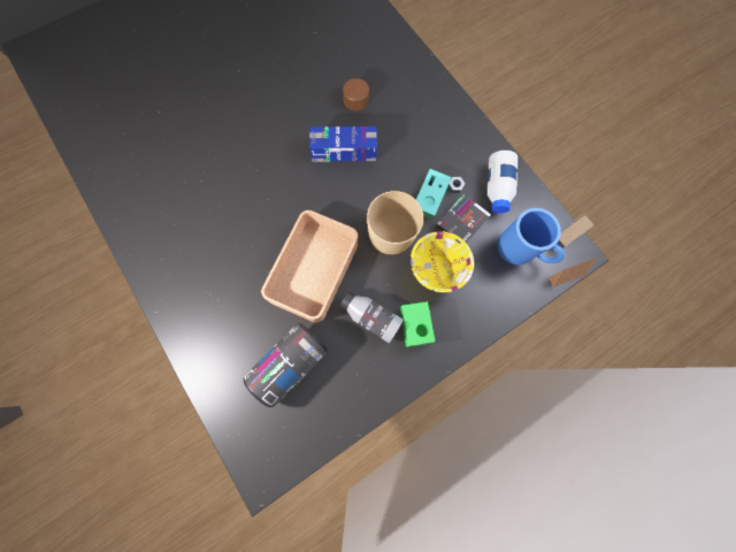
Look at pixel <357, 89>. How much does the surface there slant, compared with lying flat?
About 0°.

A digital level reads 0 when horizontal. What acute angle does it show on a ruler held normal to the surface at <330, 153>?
About 2°.

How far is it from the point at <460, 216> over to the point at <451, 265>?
About 3 inches.

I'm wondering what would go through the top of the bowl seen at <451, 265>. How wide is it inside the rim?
About 4 inches.

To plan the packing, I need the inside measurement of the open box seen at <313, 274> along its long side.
About 6 inches.

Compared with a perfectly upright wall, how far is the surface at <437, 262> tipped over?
About 88°.

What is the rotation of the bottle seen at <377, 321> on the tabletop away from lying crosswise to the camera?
About 32°.

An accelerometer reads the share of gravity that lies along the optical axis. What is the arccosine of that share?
About 14°.

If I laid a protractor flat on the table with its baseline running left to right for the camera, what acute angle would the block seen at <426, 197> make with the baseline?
About 66°.

